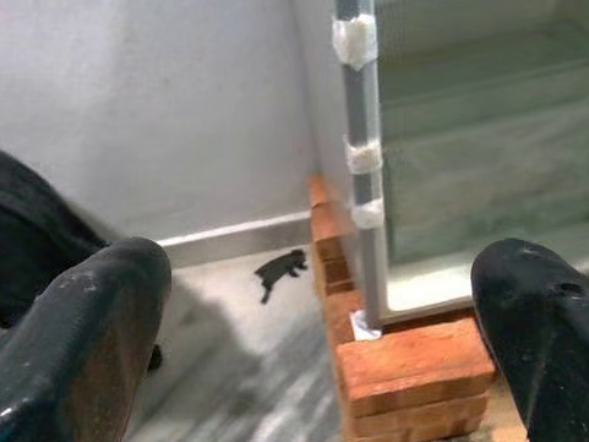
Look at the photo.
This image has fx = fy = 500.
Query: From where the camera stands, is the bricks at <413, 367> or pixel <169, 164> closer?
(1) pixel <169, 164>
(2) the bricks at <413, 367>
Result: 2
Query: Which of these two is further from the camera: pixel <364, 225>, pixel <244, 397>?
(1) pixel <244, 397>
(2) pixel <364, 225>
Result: 1
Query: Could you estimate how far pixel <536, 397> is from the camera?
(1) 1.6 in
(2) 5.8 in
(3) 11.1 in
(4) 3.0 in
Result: 4
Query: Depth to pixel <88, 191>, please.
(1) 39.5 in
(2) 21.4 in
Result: 1
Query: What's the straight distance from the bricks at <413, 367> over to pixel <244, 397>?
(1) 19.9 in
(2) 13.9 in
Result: 2
